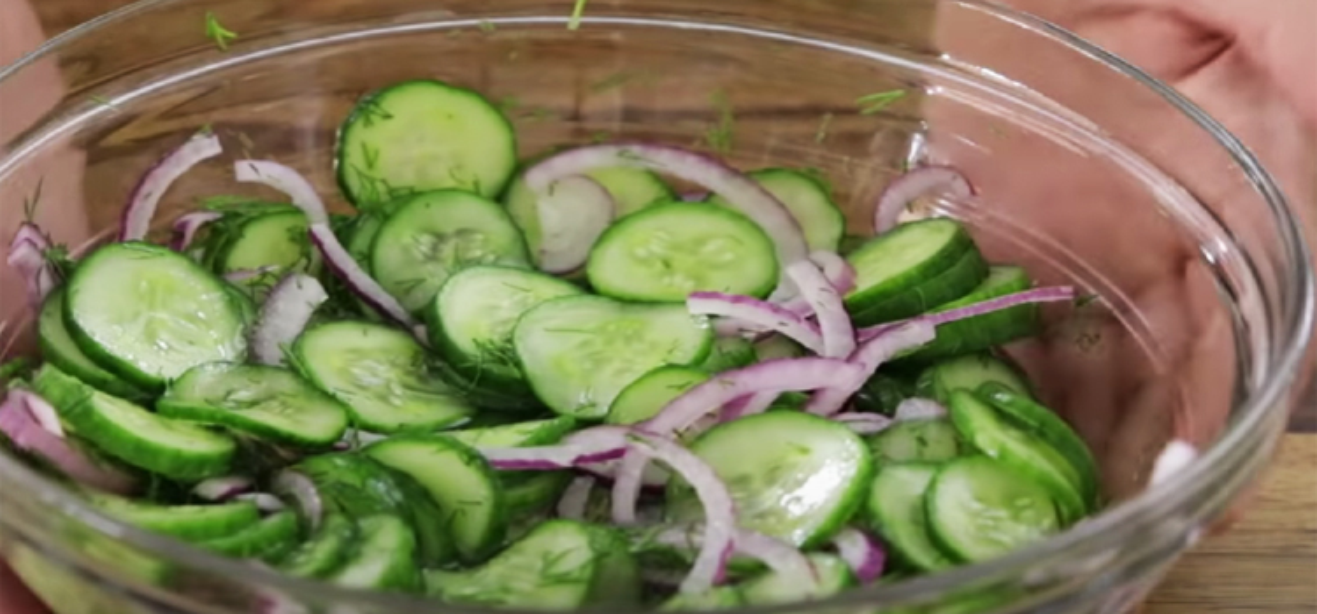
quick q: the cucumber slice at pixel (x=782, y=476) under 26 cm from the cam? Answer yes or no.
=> No
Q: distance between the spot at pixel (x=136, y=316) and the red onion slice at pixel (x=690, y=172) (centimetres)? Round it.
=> Best guess: 15 cm.
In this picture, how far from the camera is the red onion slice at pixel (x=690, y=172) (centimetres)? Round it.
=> Approximately 56 cm.
